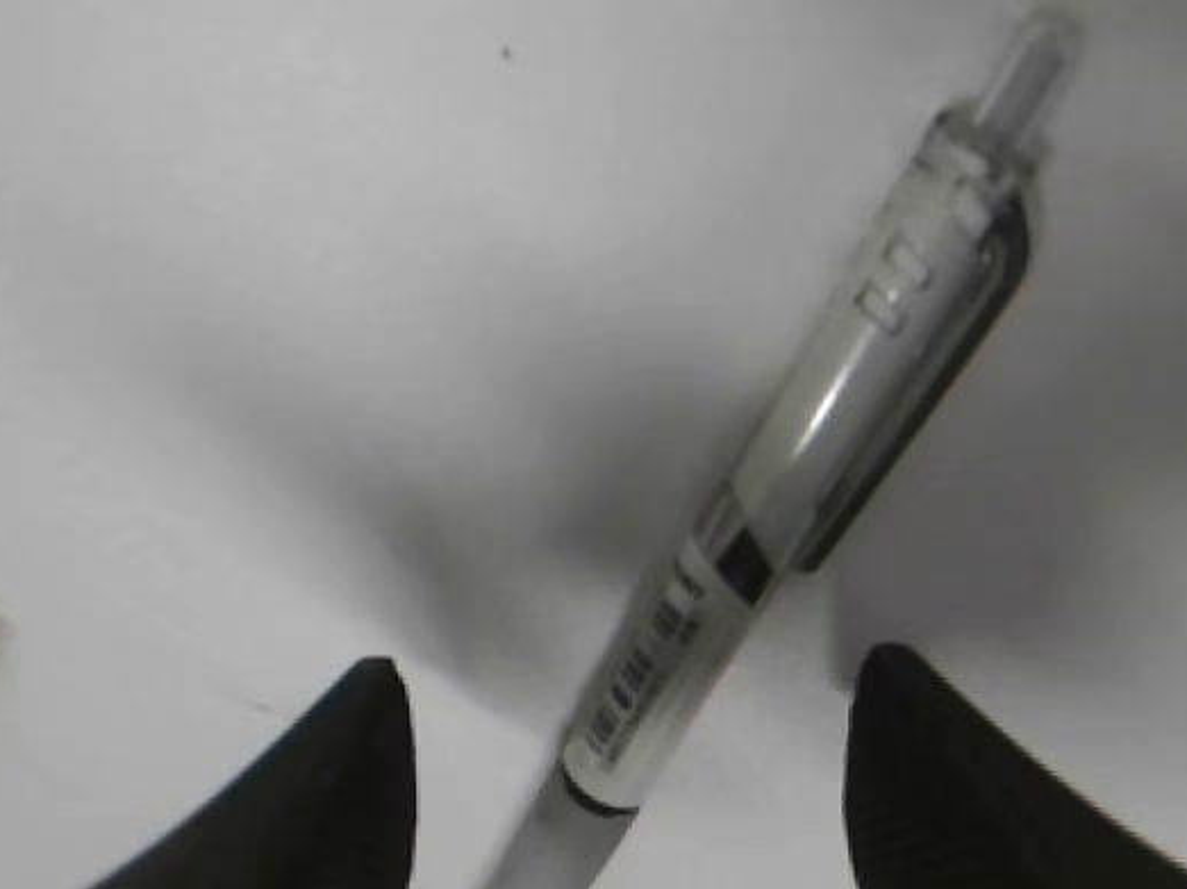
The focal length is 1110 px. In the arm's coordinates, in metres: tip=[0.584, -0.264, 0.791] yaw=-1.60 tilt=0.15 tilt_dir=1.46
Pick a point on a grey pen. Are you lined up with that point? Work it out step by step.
Grey pen: pixel (753, 549)
Where the gripper would land: (640, 704)
Error right in the picture: about 0.011 m
Error up in the picture: about 0.020 m
Picture right, in the arm's axes = (cos(yaw), sin(yaw)) = (cos(-1.60), sin(-1.60)) = (-0.029, -1.000)
Picture up, in the arm's axes = (-sin(yaw), cos(yaw)) = (1.000, -0.029)
Move = error right * picture right + error up * picture up = 0.011 * (-0.029, -1.000) + 0.020 * (1.000, -0.029) = (0.020, -0.012) m
Target = tip + move = (0.584, -0.264) + (0.020, -0.012) = (0.604, -0.276) m
Distance to move = sqrt(0.020^2 + (-0.012)^2) = 0.023 m
Lined up (within 0.02 m)? 0.023 >= 0.02, so no
